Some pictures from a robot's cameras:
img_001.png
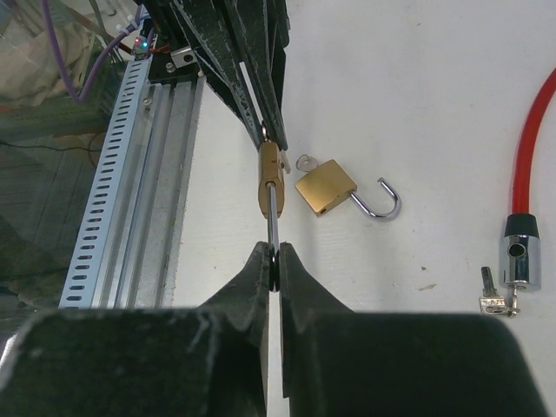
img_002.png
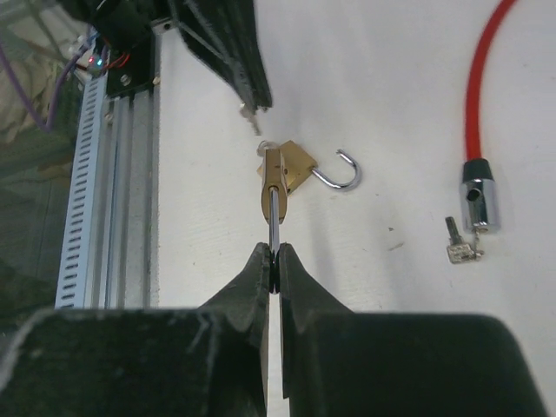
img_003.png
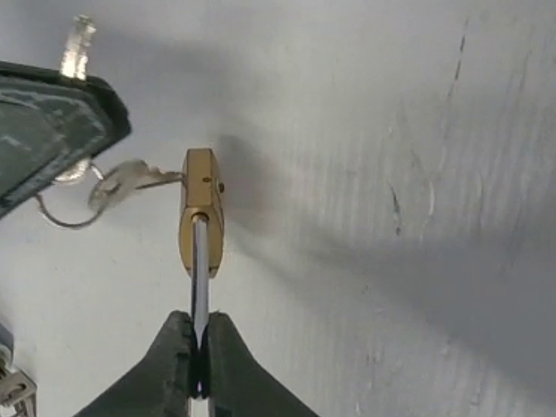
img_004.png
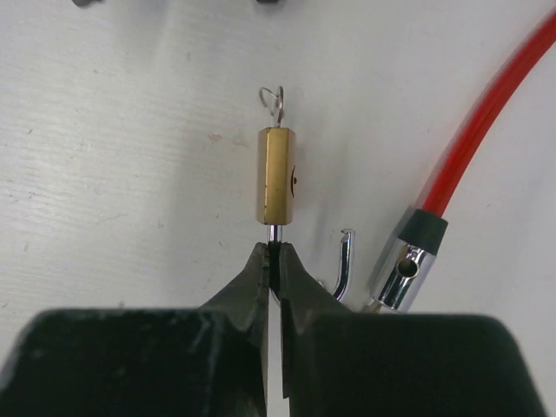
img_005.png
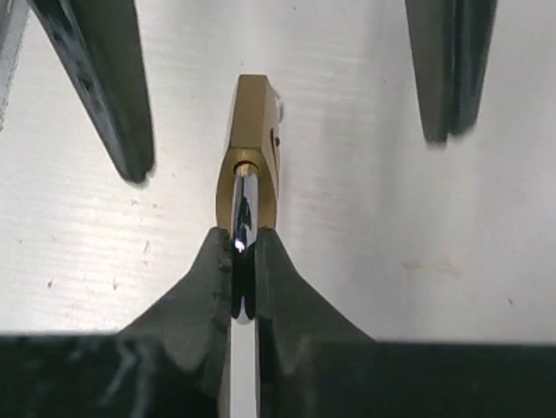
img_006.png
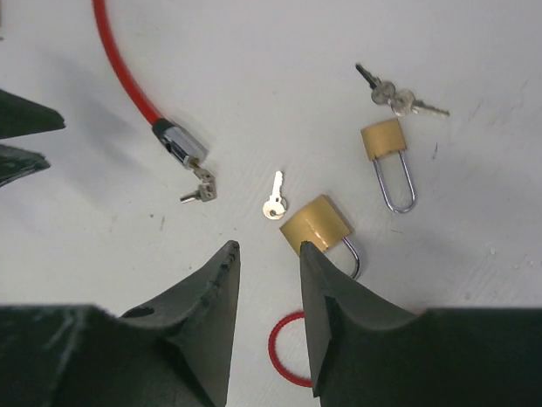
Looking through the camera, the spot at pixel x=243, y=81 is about 0.333 metres away.
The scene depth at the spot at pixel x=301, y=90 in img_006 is 0.309 metres.
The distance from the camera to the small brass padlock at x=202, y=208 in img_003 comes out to 0.156 metres.
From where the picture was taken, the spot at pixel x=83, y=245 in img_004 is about 0.175 metres away.
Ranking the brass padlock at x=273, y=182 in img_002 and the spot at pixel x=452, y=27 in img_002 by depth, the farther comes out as the spot at pixel x=452, y=27 in img_002.
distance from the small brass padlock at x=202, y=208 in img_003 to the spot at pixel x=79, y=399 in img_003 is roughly 0.150 metres
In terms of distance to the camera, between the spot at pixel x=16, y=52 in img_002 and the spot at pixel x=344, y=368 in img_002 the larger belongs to the spot at pixel x=16, y=52 in img_002.
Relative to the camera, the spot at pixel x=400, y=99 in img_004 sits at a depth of 0.195 metres.
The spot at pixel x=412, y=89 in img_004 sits 0.196 metres from the camera.
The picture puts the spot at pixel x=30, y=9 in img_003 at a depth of 0.242 metres.
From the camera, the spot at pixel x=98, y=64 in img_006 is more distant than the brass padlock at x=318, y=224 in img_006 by 0.136 metres.
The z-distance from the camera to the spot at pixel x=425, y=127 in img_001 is 0.349 metres.
